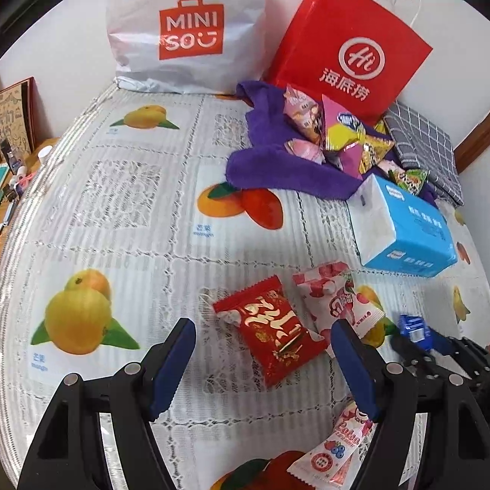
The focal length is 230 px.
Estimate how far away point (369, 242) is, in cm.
22.1
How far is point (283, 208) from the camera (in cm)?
22.6
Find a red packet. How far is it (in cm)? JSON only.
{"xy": [280, 344], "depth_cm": 13.7}
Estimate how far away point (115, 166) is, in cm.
17.9
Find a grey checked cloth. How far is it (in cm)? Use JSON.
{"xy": [425, 147], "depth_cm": 42.2}
